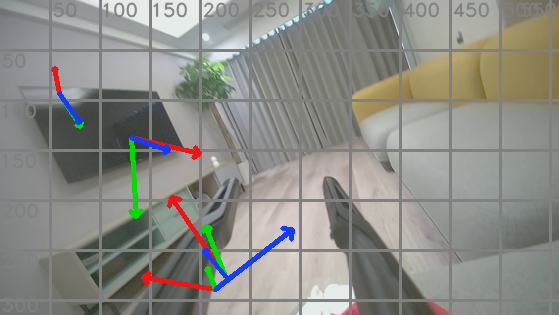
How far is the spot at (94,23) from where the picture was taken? ~202 cm
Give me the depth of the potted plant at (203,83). ~287 cm
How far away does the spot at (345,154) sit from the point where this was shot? ~269 cm
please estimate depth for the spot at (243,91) ~371 cm
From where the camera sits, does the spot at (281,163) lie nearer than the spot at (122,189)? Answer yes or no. no
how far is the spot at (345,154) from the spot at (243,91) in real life ~212 cm
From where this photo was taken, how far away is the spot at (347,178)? ~190 cm
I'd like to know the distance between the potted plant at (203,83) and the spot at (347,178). ~226 cm
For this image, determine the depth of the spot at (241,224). ~191 cm
